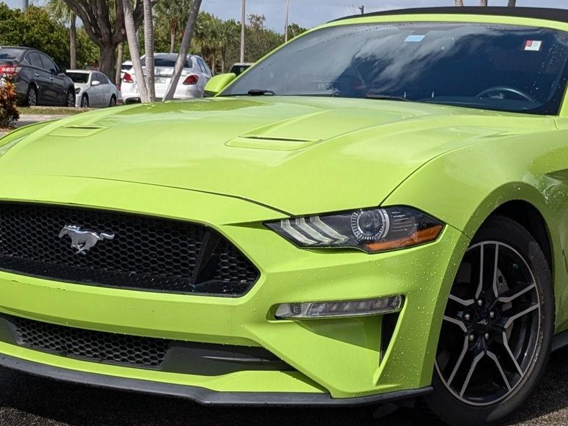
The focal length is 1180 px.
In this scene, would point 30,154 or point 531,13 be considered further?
point 531,13

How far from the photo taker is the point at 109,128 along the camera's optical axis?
429 centimetres

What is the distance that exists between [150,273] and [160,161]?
40 centimetres

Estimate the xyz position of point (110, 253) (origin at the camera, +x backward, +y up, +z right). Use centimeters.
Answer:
(-368, -12, -53)

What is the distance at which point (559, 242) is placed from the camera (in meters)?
4.27

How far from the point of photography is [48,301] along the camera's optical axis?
3704mm

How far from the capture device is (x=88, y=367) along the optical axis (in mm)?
3687

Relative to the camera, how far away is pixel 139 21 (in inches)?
1719

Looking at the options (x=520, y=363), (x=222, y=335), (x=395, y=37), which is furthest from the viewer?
(x=395, y=37)

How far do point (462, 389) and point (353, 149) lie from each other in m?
0.88

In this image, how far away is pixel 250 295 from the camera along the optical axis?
11.4 feet

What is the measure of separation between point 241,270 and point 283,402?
405mm

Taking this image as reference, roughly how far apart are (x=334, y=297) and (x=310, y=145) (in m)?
0.60

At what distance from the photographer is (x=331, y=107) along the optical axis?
458 cm

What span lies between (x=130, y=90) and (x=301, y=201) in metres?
28.3

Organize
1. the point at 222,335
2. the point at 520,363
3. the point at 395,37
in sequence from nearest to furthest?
the point at 222,335, the point at 520,363, the point at 395,37

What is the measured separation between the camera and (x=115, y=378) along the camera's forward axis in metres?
3.61

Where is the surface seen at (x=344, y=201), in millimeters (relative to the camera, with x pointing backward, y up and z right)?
(-3547, 35, 182)

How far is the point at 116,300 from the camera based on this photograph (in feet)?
11.7

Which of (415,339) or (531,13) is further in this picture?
(531,13)

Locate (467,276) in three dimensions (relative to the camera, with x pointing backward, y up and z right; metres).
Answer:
(-3.88, -0.21, 0.60)

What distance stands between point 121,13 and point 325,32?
1530 inches

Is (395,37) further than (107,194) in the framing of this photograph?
Yes
